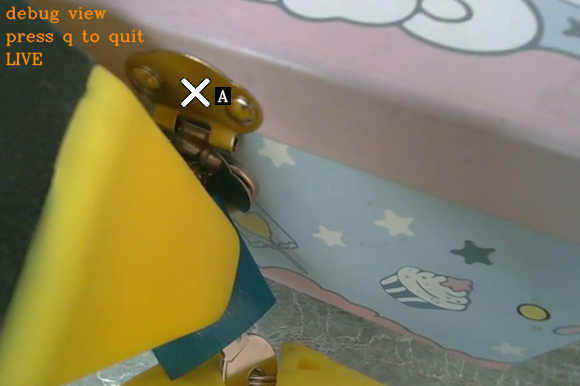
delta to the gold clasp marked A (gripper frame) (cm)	left 1.0; up 6.3; back 0.8
